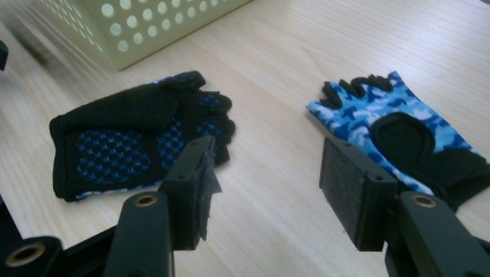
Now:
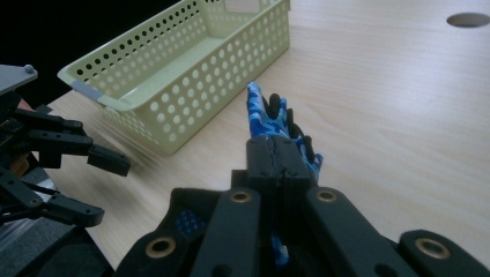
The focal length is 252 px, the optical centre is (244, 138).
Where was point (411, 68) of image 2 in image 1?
[426, 36]
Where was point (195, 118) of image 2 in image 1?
[160, 29]
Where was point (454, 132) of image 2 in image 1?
[459, 114]
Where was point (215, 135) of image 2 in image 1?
[181, 59]
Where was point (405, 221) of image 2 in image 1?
hidden
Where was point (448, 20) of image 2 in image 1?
out of view
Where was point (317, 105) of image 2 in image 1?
[313, 51]
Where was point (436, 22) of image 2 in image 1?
out of view
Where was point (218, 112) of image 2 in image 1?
[191, 33]
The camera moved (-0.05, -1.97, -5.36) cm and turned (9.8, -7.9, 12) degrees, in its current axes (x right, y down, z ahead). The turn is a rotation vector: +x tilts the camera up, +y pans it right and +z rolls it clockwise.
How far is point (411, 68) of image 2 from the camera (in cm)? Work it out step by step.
Same point in image 1: (426, 36)
Lens distortion: small
Corrected for the turn = (426, 36) rotated by (-9.8, 7.9, -12) degrees = (446, 35)
Shift in x = 446 - 411 = 35 px
Pixels from centre = 446 - 244 = 202 px
Depth = (focal length × move right - pixels from centre × move ahead) / shift = (252 × (-0.05) - 202 × (-5.36)) / 35 = (-12.6 - (-1082.72)) / 35 = 1070.12 / 35 = 30.6 cm
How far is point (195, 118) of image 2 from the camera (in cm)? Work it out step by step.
Same point in image 1: (160, 29)
Lens distortion: small
Corrected for the turn = (160, 29) rotated by (-9.8, 7.9, -12) degrees = (186, 94)
Shift in y = 94 - 118 = -24 px
Pixels from centre = 94 - 138 = -44 px
Depth = (focal length × move down - pixels from centre × move ahead) / shift = (252 × (-1.97) - (-44) × (-5.36)) / (-24) = (-496.44 - 235.84) / (-24) = -732.28 / (-24) = 30.5 cm
